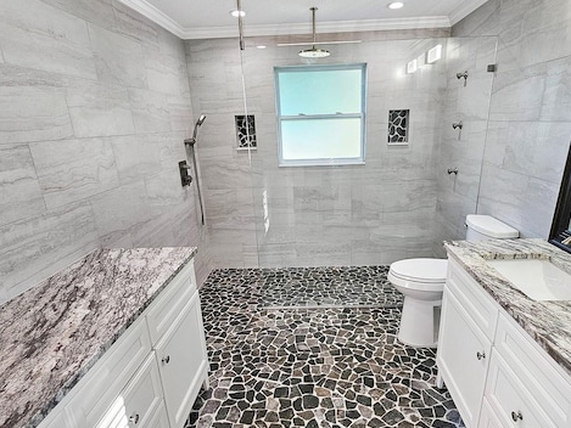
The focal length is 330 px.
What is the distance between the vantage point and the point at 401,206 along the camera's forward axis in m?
3.27

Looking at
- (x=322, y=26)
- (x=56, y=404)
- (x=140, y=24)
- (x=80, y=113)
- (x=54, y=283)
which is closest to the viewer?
(x=56, y=404)

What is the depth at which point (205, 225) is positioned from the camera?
11.2ft

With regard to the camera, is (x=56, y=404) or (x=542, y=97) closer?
(x=56, y=404)

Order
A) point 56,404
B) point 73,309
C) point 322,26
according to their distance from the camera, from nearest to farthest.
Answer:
point 56,404, point 73,309, point 322,26

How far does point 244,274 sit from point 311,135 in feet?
5.12

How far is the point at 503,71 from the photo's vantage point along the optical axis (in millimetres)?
2099

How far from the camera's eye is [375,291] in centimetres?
290

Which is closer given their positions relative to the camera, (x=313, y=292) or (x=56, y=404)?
(x=56, y=404)

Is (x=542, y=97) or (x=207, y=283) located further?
(x=207, y=283)

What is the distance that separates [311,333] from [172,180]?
1644mm

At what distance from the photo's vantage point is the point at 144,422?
124cm

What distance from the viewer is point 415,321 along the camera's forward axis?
2136mm

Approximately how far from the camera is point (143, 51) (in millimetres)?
2414

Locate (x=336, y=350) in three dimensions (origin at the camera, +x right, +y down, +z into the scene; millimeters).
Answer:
(355, 937, 2163)

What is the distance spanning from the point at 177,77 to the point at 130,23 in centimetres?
67

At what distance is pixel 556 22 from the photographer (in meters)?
1.63

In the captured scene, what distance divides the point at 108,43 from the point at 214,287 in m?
2.08

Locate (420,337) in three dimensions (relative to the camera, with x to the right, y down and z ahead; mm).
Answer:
(928, 847, 2133)

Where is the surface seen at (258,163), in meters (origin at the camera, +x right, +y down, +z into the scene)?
(-0.24, -0.47, 3.22)

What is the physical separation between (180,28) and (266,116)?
0.98m

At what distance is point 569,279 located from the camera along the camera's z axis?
1324 millimetres

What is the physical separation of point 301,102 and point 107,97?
1678 millimetres
